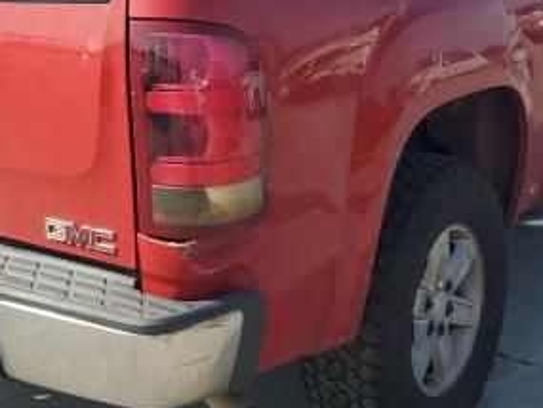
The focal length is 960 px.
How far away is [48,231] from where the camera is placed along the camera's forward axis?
2.24 metres

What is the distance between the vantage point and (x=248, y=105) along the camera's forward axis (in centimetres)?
201

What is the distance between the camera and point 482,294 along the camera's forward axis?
9.94 ft

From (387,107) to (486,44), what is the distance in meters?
0.58

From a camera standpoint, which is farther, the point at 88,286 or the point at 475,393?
the point at 475,393

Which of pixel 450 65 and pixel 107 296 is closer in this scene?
pixel 107 296

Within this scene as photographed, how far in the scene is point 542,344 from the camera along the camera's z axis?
12.2 feet

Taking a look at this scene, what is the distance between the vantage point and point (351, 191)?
233cm

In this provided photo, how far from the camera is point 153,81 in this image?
1.97 metres

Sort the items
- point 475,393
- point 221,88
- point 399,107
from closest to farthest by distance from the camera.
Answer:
1. point 221,88
2. point 399,107
3. point 475,393

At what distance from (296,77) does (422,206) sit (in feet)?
2.23

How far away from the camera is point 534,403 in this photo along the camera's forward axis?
3.26 metres

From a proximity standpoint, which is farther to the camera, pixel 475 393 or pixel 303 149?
pixel 475 393

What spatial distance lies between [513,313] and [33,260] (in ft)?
7.67

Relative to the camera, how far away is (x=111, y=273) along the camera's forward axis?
2159mm

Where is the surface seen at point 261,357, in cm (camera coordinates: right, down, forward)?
(-2, 35, 223)

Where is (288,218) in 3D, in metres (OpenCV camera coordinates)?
(0.04, 0.03, 2.17)

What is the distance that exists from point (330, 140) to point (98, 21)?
0.60 metres

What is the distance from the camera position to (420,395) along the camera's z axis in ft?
9.15

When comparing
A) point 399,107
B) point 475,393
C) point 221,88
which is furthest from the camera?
point 475,393

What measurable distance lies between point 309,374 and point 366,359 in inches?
8.2

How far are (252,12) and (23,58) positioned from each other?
1.78 feet

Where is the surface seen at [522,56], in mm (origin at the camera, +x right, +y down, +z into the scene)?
(807, -474, 3055)
